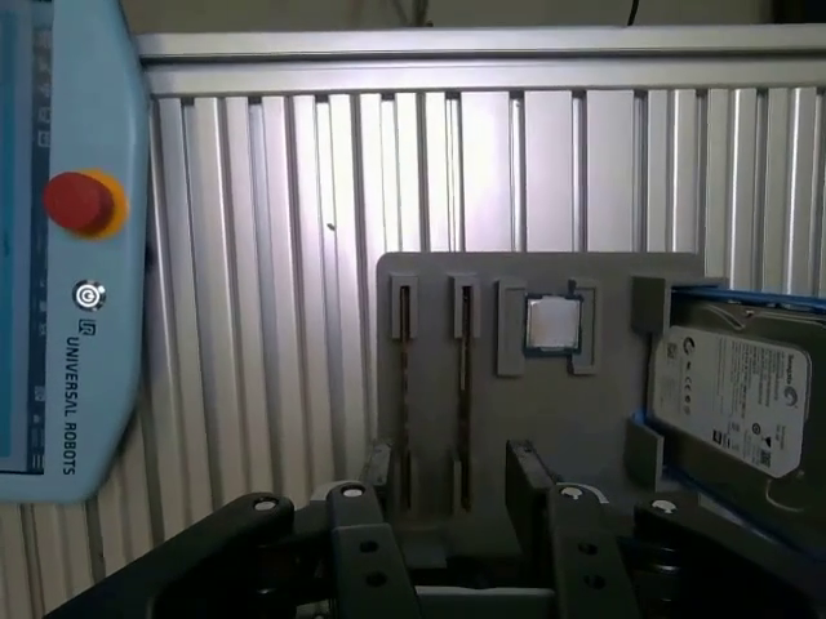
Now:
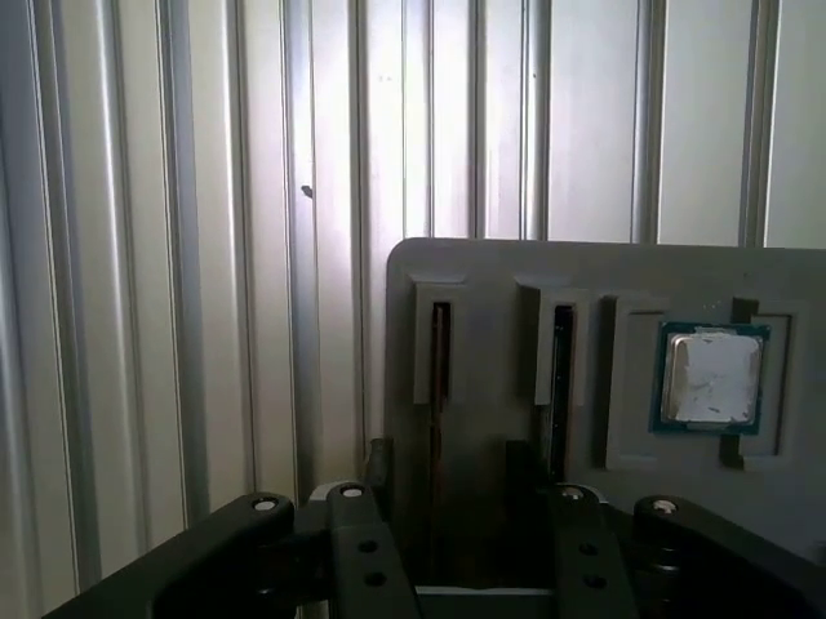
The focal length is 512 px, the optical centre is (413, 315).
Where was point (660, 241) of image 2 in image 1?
[528, 250]
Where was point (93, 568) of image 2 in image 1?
[216, 443]
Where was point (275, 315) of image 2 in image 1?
[316, 297]
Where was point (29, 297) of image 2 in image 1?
[180, 291]
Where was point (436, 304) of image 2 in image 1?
[402, 287]
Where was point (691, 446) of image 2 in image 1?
[548, 363]
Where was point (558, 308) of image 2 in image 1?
[464, 287]
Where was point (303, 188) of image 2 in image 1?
[328, 225]
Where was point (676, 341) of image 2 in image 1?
[532, 303]
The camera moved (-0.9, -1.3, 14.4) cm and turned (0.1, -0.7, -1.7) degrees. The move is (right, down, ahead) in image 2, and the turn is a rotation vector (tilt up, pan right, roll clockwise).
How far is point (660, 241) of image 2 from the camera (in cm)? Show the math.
Same point in image 1: (528, 250)
Lens distortion: small
Without the rotation = (528, 250) rotated by (-0.1, 0.7, 1.7) degrees = (536, 254)
Parallax in x = 536 − 660 = -124 px
Pixels from centre = 536 − 413 = 123 px
Depth = (focal length × move right − pixels from centre × move ahead) ÷ parallax = (512 × (-0.9) − 123 × 14.4) ÷ (-124) = (-460.8 − 1771.2) ÷ (-124) = -2232 ÷ (-124) = 18.0 cm
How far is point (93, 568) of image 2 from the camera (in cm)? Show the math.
Same point in image 1: (216, 443)
Lens distortion: small
Without the rotation = (216, 443) rotated by (-0.1, 0.7, 1.7) degrees = (219, 438)
Parallax in y = 438 − 568 = -130 px
Pixels from centre = 438 − 315 = 123 px
Depth = (focal length × move down − pixels from centre × move ahead) ÷ parallax = (512 × (-1.3) − 123 × 14.4) ÷ (-130) = (-665.6 − 1771.2) ÷ (-130) = -2436.8 ÷ (-130) = 18.7 cm
